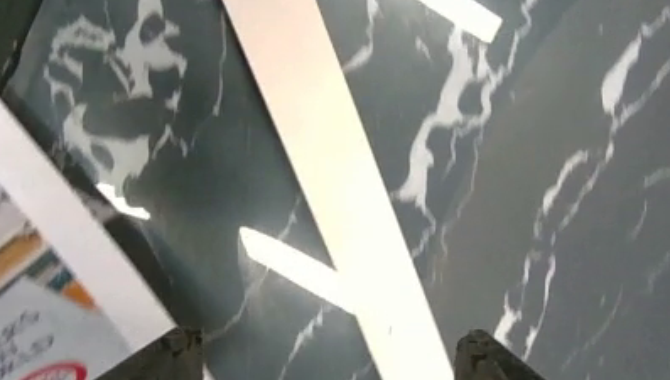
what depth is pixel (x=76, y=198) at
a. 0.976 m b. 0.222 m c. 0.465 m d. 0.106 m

b

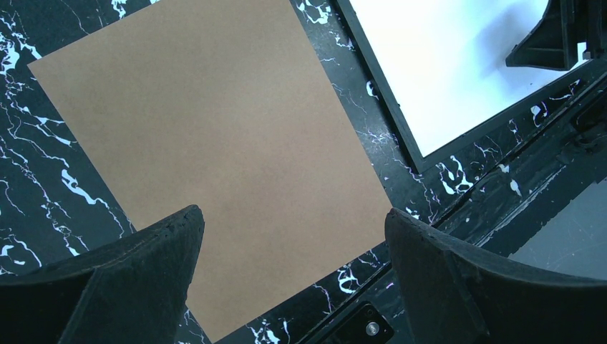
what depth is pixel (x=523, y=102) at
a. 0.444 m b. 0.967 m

a

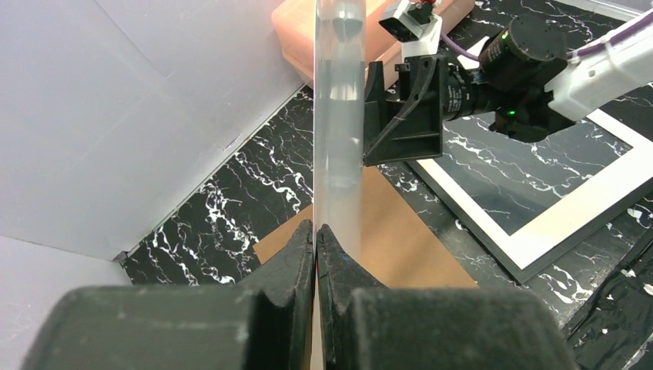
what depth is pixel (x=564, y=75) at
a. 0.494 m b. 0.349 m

b

